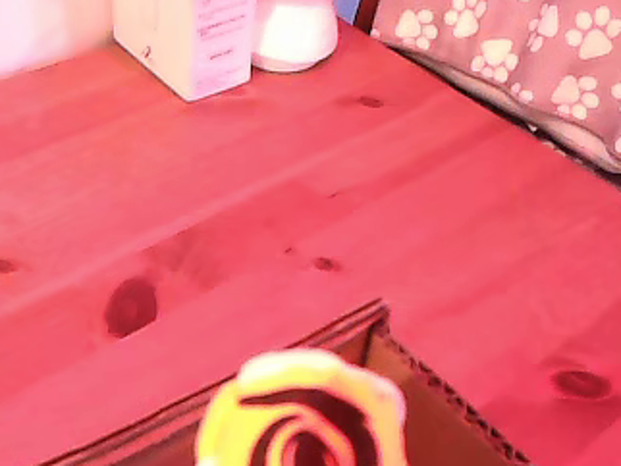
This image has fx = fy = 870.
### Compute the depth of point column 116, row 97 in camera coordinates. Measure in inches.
Point column 116, row 97 appears at a camera distance of 22.9 inches.

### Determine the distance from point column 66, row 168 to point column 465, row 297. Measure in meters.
The estimated distance from point column 465, row 297 to point column 66, row 168 is 0.246 meters.

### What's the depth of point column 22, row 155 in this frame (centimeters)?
In camera coordinates, point column 22, row 155 has a depth of 52.5 centimeters.

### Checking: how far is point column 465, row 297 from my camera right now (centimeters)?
In this image, the depth of point column 465, row 297 is roughly 48.0 centimeters.

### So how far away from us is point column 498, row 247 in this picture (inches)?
From the viewpoint of this photo, point column 498, row 247 is 20.3 inches away.

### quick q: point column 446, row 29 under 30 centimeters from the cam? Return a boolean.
false

